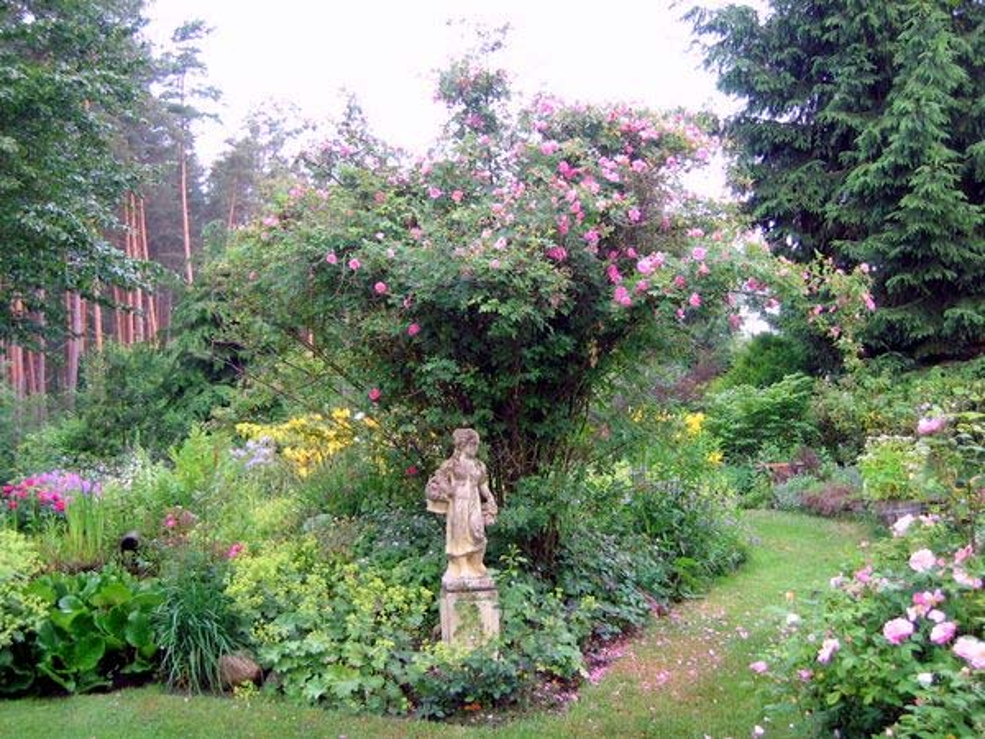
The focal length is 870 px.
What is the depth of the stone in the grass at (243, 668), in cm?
475.4
